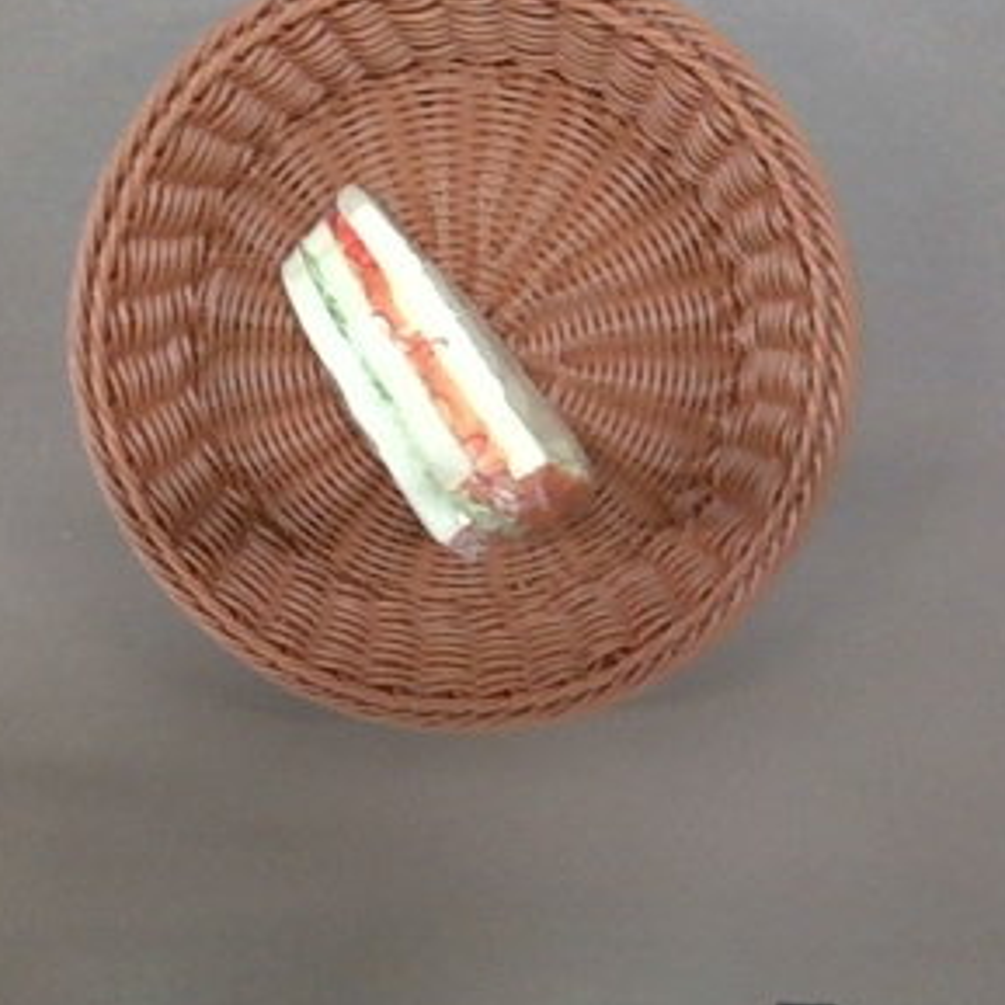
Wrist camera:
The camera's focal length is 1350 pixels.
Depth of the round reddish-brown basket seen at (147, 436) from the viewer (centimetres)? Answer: It's roughly 53 centimetres from the lens.
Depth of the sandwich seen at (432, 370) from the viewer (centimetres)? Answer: It's roughly 46 centimetres from the lens.
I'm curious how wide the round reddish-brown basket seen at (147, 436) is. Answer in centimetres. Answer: 29 centimetres
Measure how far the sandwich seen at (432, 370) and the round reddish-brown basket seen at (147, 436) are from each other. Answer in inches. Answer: Roughly 5 inches.
